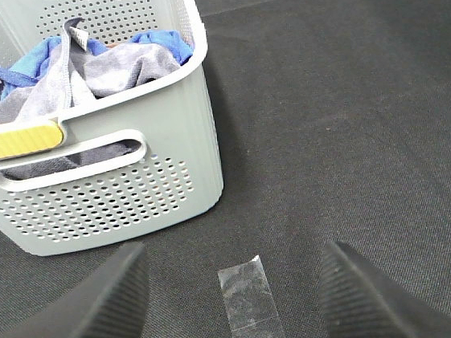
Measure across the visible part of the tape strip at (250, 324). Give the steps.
Real size ≈ 4.5 cm
Opposite edges: (230, 331), (278, 315)
Size in the image = √((278 − 230)² + (331 − 315)²) = 51 px
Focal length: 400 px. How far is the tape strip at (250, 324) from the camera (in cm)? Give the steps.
Distance = focal length × real size ÷ size in the image = 400 × 4.5 ÷ 51 = 35.3 cm
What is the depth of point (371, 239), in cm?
39.6
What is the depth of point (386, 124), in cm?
49.7
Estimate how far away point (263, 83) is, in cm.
58.1
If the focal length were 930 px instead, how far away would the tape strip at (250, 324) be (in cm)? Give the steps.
Distance = focal length × real size ÷ size in the image = 930 × 4.5 ÷ 51 = 82.1 cm
